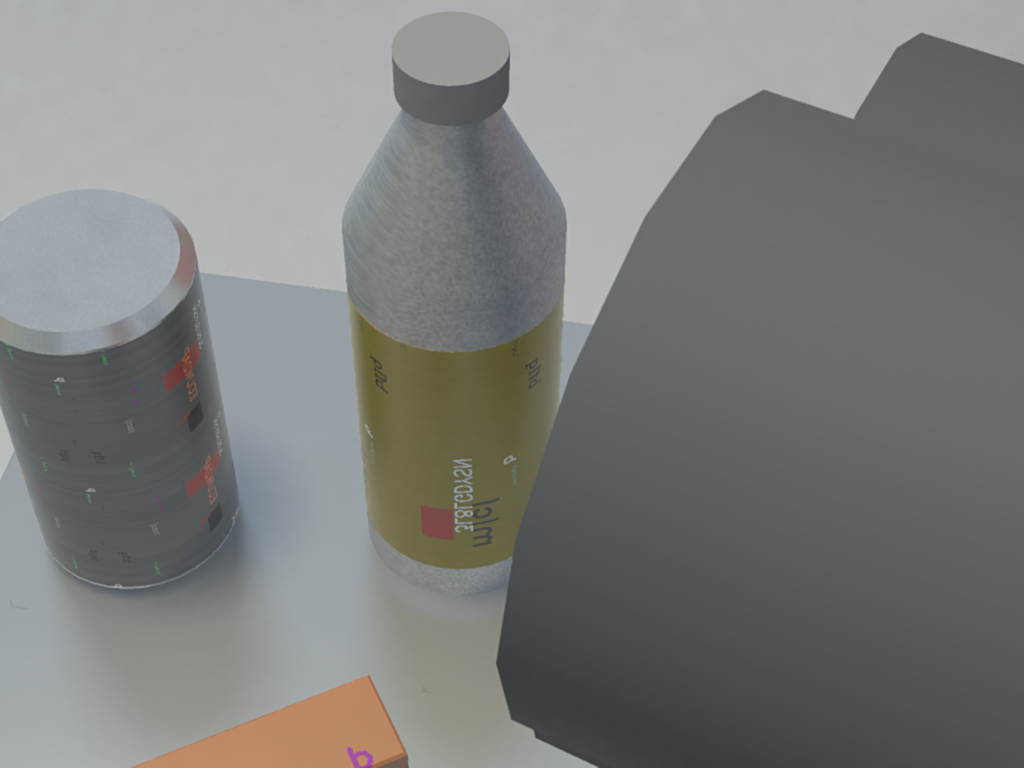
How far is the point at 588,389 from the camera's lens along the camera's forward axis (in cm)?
23.0

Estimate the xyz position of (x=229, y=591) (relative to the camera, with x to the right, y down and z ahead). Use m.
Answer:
(-0.092, 0.068, 0.572)

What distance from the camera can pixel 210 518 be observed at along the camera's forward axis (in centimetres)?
56.4

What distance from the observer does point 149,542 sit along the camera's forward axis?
1.810ft

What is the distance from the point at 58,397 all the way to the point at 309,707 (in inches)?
4.67

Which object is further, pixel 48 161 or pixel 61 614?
pixel 48 161

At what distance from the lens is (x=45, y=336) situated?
0.482 metres

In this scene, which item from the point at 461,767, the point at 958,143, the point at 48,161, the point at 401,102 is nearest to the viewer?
the point at 958,143

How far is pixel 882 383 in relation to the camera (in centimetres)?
22.2

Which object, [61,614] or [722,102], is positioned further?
[722,102]

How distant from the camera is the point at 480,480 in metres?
0.527

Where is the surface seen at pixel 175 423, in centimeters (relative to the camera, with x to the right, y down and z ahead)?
(-10.0, 1.2, 52.1)

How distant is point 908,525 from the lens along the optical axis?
8.52 inches

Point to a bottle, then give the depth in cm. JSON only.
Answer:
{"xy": [453, 312], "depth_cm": 47.1}

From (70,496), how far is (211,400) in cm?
5.1

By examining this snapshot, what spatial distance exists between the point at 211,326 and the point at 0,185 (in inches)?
55.33

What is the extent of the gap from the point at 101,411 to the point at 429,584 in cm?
12.7

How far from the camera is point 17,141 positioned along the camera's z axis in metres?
2.011
